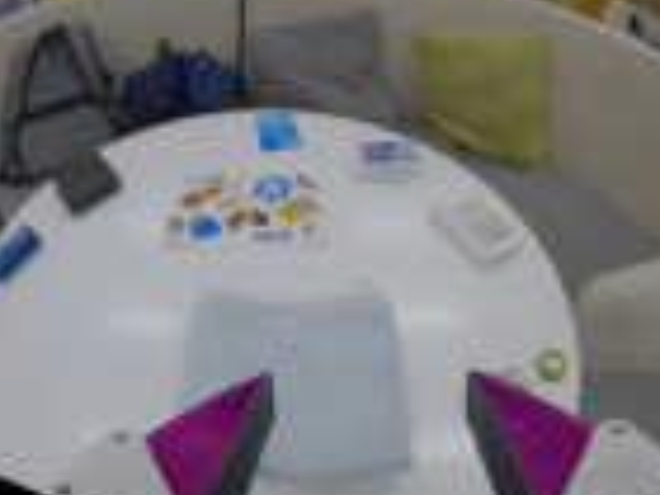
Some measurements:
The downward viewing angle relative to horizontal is 45°.
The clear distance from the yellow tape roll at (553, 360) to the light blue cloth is 15.1 cm.
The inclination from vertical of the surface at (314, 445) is 86°.
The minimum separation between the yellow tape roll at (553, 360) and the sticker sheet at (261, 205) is 29.2 cm.
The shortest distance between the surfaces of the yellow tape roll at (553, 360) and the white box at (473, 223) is 13.3 cm.
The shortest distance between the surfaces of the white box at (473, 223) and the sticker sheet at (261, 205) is 13.8 cm.
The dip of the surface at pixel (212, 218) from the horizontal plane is 2°.
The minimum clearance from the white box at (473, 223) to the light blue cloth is 14.3 cm.
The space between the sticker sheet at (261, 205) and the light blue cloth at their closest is 9.3 cm.
